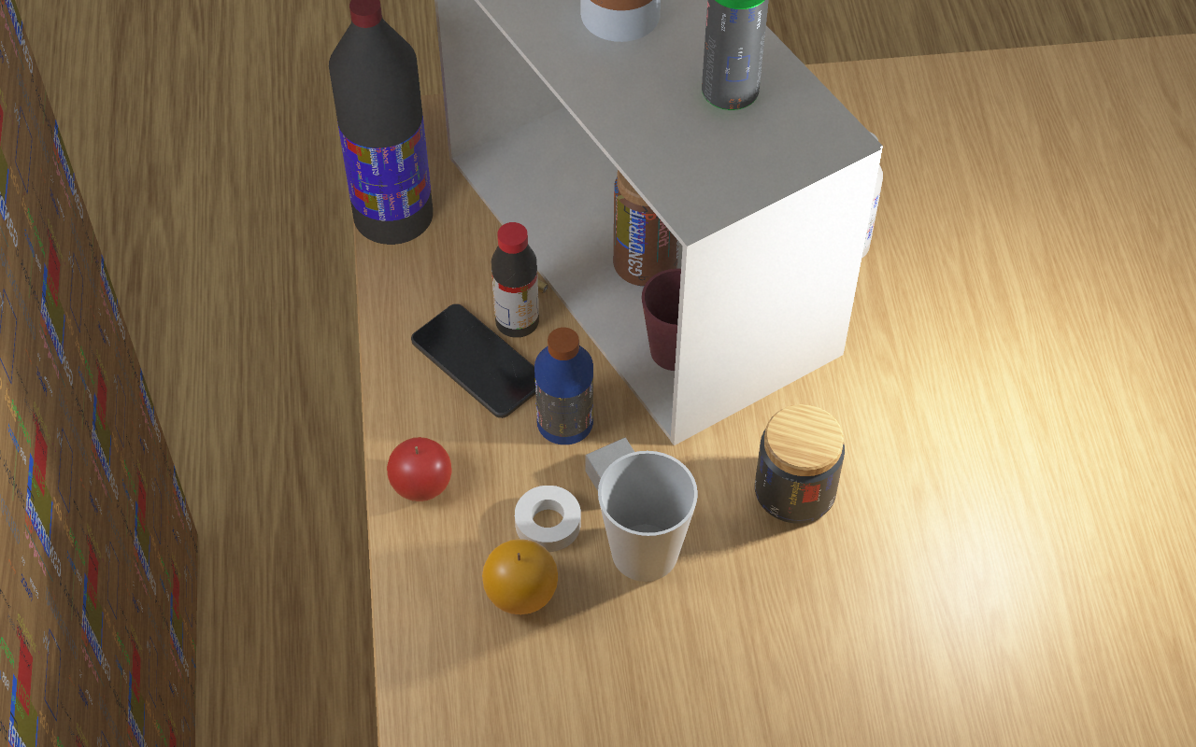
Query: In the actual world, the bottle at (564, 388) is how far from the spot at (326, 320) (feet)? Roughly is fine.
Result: 5
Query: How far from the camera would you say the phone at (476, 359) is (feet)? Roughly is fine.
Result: 6
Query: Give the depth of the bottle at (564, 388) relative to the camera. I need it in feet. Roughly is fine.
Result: 6
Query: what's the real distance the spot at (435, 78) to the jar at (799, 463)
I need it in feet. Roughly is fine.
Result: 6
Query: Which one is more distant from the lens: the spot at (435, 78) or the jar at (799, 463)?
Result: spot at (435, 78)
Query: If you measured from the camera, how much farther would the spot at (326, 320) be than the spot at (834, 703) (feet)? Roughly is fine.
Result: 5
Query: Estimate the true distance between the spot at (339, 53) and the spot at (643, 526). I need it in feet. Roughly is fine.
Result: 2
